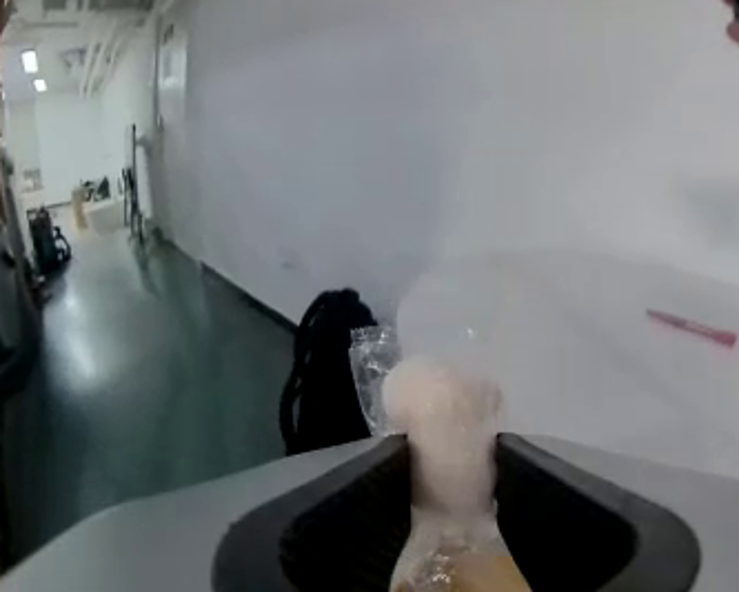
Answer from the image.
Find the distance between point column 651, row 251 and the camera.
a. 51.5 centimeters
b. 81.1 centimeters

a. 51.5 centimeters

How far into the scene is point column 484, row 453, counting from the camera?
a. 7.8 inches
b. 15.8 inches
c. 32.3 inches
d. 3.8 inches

d. 3.8 inches

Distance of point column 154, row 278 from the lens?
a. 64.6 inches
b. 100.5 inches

b. 100.5 inches

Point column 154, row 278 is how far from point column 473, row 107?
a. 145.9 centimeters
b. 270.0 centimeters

b. 270.0 centimeters

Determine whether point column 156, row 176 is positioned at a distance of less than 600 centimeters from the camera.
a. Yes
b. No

a. Yes

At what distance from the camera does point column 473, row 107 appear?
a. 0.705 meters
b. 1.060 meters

a. 0.705 meters

